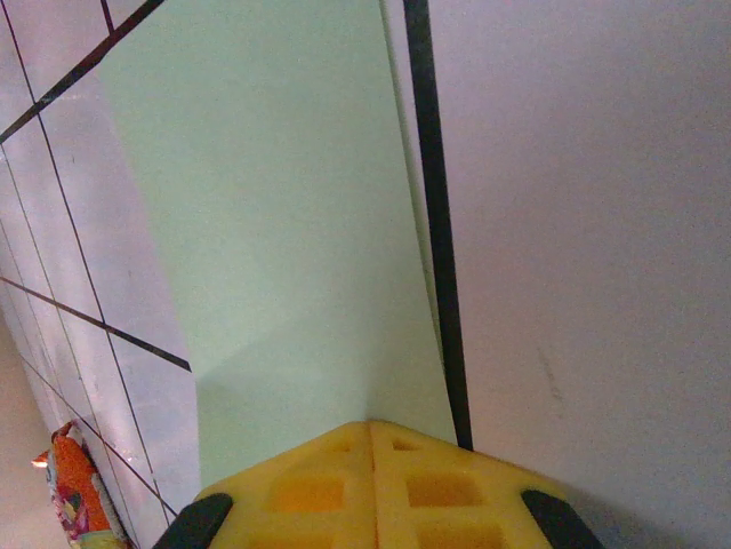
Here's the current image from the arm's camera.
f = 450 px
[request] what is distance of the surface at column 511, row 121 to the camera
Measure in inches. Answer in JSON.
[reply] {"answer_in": 2.1}
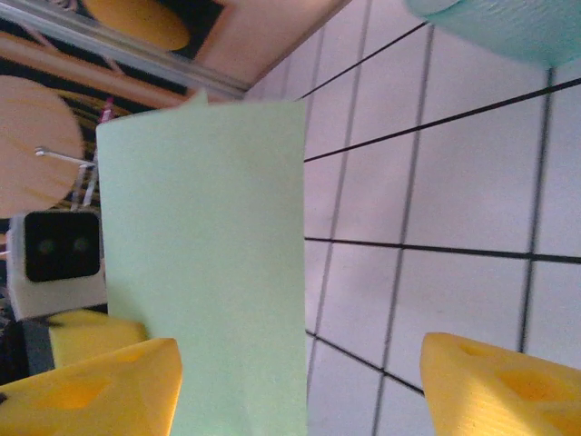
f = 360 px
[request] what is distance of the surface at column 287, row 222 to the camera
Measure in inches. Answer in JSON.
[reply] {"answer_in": 5.5}
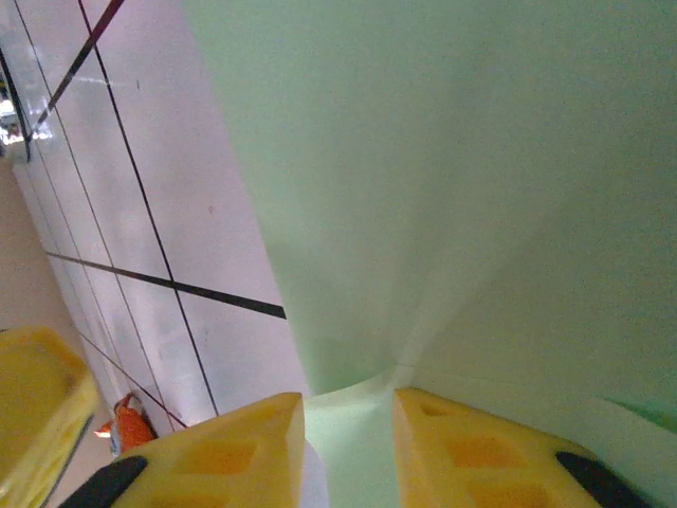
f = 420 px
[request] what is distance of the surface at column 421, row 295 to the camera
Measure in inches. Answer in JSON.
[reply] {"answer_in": 3.0}
